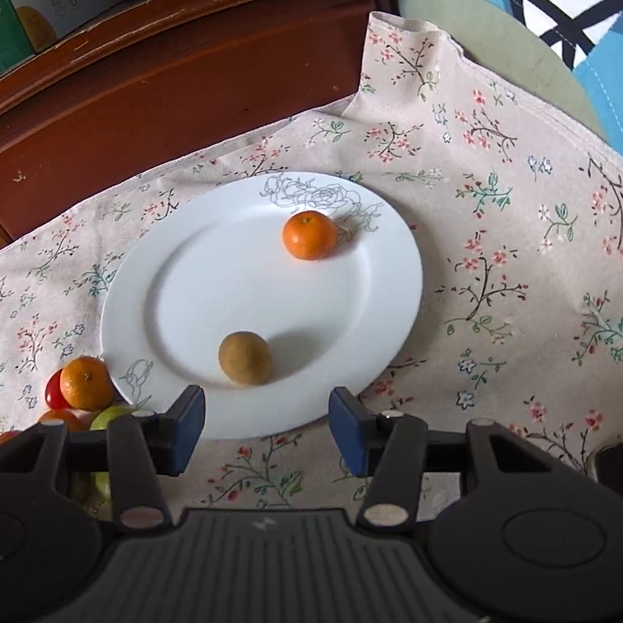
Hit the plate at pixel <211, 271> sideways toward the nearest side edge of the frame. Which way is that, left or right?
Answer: left
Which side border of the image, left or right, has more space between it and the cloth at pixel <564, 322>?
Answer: left
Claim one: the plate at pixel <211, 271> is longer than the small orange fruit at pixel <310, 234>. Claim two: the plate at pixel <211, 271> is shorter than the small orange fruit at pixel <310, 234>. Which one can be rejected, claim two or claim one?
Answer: claim two
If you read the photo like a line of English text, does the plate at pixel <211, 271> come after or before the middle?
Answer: before
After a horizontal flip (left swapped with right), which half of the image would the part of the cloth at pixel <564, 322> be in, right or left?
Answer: left
